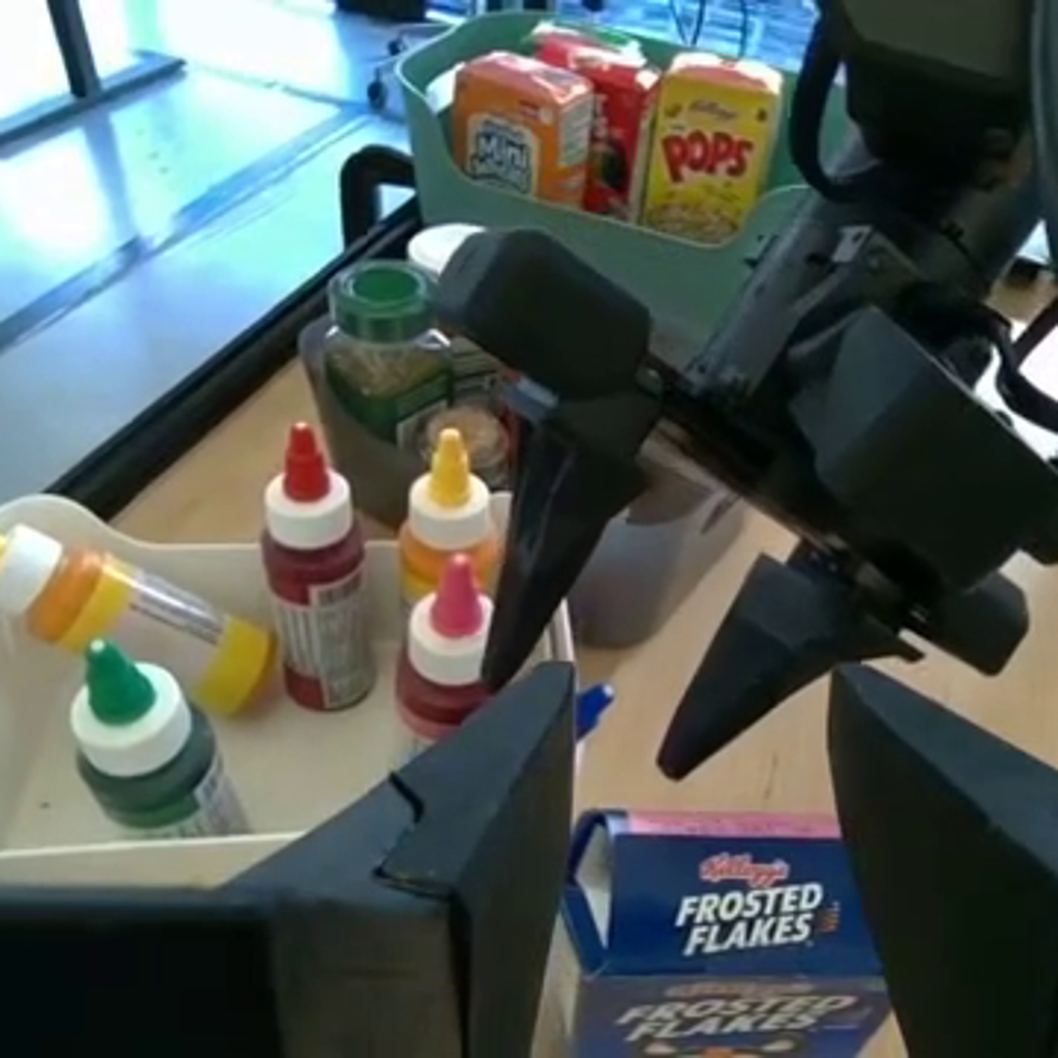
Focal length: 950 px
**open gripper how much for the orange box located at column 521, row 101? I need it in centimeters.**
~8.1 cm

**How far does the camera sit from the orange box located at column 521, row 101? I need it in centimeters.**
~53.8 cm

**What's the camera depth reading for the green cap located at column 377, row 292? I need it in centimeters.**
~39.6 cm

